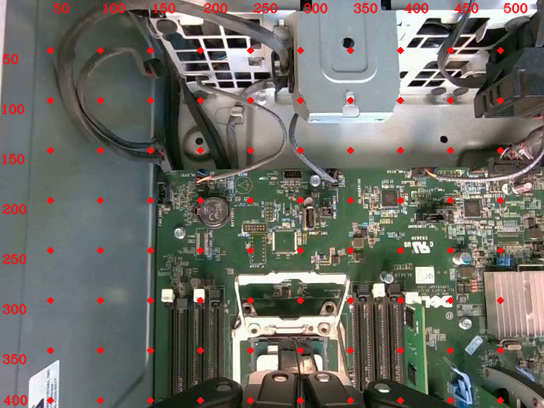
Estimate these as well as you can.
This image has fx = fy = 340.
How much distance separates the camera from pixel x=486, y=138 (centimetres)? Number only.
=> 25.3
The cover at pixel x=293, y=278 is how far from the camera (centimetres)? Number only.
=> 22.9
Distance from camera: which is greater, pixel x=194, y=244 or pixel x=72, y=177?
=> pixel x=194, y=244
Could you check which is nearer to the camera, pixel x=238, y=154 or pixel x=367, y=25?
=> pixel x=367, y=25
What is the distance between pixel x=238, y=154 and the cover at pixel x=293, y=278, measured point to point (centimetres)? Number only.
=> 10.0
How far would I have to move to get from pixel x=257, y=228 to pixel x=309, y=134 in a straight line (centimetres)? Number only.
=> 8.2
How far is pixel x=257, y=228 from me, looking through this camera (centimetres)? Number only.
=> 23.3
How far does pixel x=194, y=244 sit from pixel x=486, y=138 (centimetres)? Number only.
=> 23.0
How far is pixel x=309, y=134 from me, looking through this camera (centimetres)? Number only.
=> 25.4
